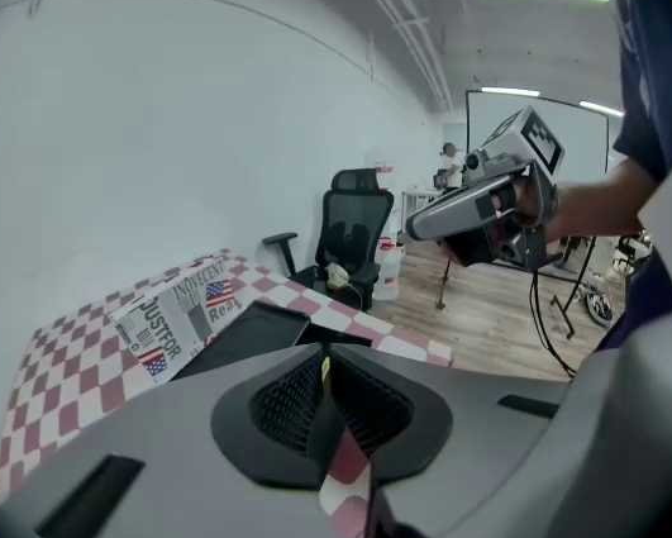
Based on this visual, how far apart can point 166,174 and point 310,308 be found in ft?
2.632

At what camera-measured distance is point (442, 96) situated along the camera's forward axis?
2.657 metres

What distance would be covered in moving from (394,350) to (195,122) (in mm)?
1108

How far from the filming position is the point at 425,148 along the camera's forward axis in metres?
3.324

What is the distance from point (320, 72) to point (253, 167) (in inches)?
37.85

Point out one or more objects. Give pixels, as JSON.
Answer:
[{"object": "plain white wall", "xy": [112, 152]}]

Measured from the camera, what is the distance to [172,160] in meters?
0.561

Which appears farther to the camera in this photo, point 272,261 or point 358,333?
point 272,261

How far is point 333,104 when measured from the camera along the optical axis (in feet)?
3.875

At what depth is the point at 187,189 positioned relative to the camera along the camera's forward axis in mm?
656

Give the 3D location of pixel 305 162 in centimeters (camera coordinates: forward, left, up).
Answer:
(115.3, 20.1, 71.6)

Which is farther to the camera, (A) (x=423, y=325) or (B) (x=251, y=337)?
(A) (x=423, y=325)

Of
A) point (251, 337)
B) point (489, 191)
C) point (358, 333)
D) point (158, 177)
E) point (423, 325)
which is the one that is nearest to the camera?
point (489, 191)

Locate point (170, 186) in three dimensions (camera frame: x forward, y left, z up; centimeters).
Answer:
(59.1, 69.7, 33.2)

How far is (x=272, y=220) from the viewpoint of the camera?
1082 mm

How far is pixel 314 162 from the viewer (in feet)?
3.994

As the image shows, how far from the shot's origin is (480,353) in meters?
1.098

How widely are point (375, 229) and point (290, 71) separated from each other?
1.162 m
